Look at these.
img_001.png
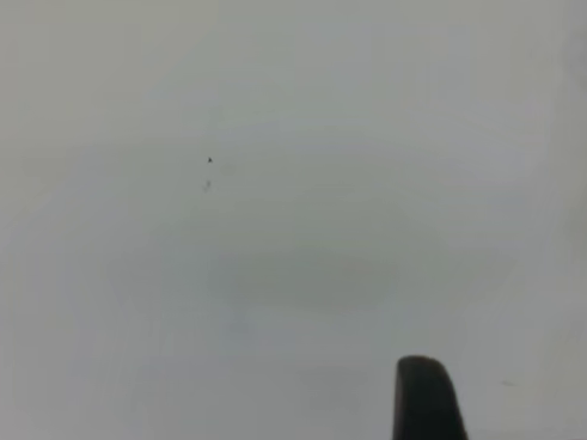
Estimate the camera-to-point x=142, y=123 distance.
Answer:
57.0 cm.
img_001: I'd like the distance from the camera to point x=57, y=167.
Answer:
55.4 cm.
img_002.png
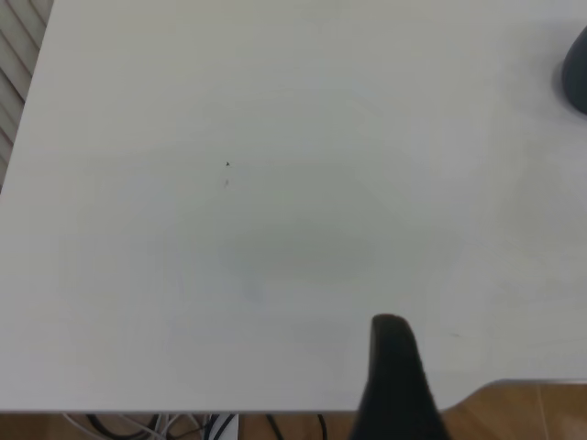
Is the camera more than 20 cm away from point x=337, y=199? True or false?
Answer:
True.
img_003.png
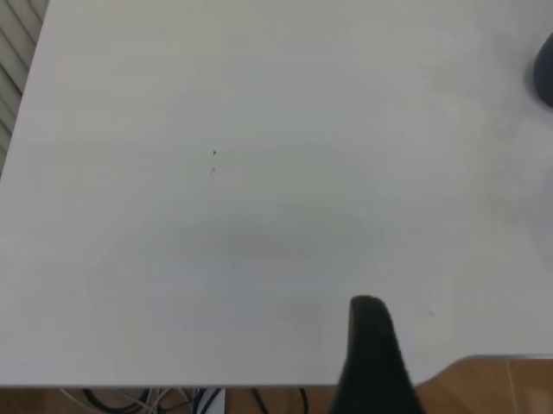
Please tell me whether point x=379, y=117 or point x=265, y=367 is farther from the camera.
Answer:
Point x=379, y=117.
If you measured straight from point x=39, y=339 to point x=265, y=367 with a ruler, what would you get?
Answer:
20.0 cm.
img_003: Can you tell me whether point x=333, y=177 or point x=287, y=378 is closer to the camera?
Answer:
Point x=287, y=378.
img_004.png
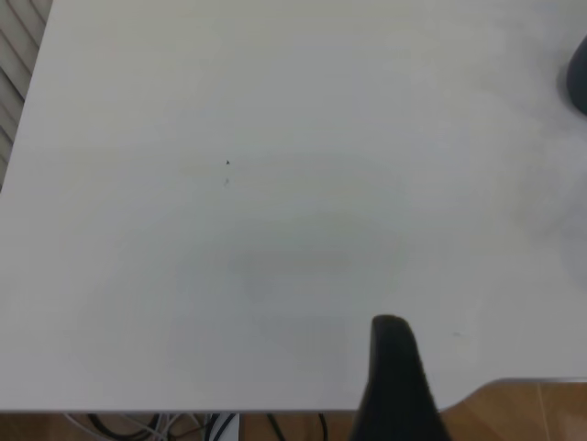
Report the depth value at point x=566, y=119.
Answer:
56.0 cm.
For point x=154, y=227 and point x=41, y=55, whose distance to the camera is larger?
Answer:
Point x=41, y=55.
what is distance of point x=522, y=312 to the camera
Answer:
47.4 cm.
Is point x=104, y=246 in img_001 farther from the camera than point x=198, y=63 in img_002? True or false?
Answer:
False.
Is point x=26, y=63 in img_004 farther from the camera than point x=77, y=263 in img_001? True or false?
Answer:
True.
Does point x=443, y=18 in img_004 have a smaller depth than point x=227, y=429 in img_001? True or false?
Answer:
False.
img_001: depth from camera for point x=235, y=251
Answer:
51.5 cm.
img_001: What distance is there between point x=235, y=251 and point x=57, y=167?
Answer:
15.4 cm.
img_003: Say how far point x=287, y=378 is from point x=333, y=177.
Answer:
20.1 cm.
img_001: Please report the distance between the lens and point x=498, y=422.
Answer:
45.2 cm.
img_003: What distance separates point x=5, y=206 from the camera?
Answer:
52.7 cm.
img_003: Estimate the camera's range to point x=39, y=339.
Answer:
46.8 cm.
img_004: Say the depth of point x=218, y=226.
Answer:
51.8 cm.
